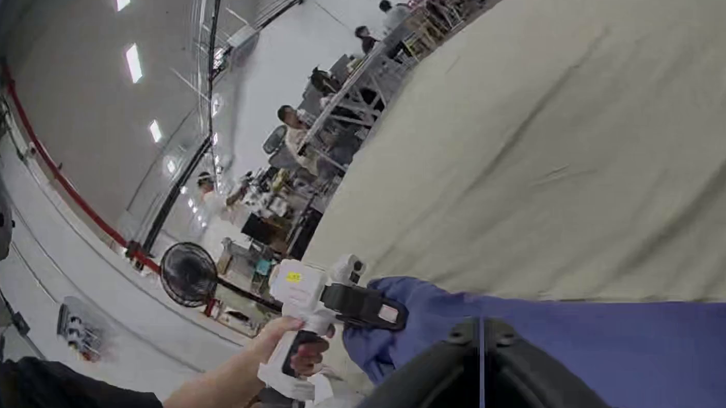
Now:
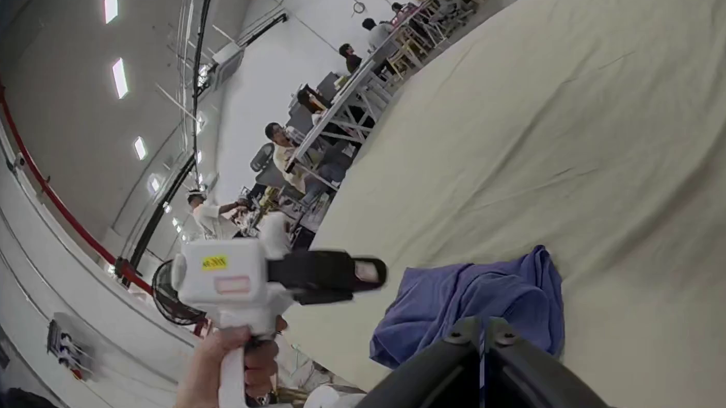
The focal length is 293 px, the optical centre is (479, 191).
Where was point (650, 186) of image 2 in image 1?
[659, 187]
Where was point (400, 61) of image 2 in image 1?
[416, 43]
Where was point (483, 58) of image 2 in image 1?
[493, 41]
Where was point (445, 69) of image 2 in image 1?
[452, 53]
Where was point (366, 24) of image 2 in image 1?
[382, 6]
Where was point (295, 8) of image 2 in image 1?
out of view
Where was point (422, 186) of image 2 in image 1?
[424, 174]
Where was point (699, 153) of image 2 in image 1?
[717, 153]
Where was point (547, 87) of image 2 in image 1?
[555, 72]
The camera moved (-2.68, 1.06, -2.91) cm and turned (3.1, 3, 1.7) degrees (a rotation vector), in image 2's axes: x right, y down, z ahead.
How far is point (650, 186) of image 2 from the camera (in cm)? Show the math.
In image 1: (659, 187)
Lens distortion: too large to triangulate
Depth ≈ 28.2 cm
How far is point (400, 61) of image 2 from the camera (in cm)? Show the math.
In image 1: (416, 43)
Lens distortion: too large to triangulate
Depth ≈ 500.3 cm
